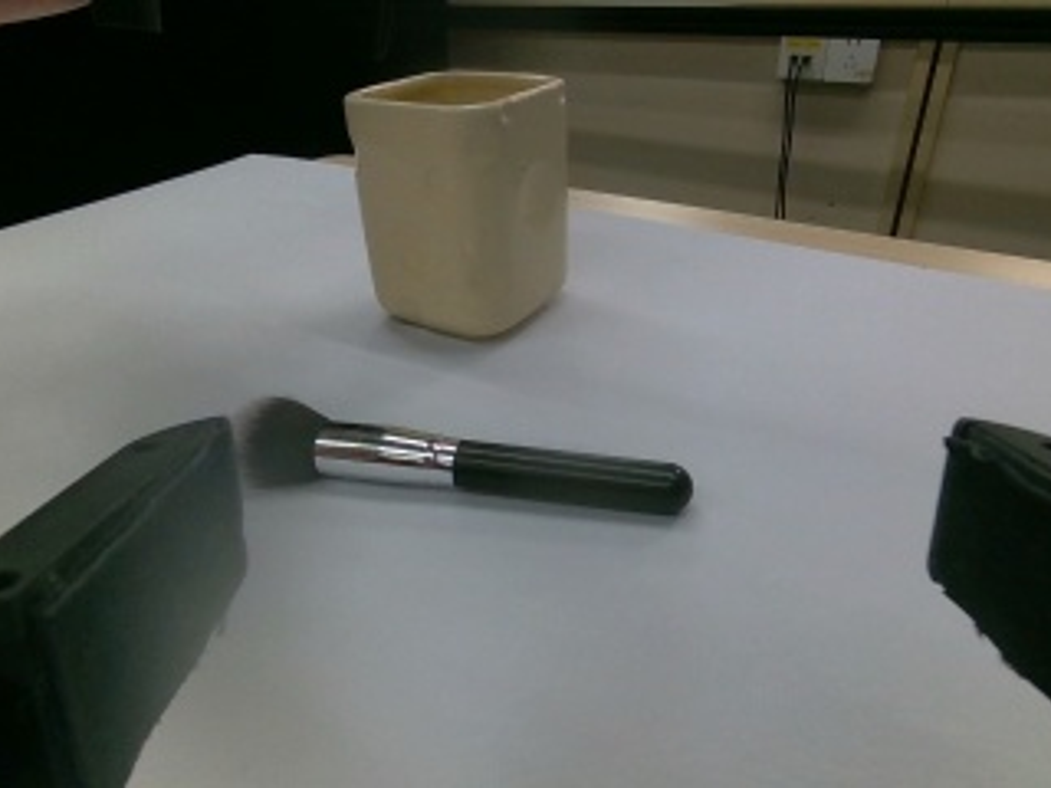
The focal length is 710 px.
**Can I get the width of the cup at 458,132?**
About 98 mm.

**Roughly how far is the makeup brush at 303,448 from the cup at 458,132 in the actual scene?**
About 140 mm.

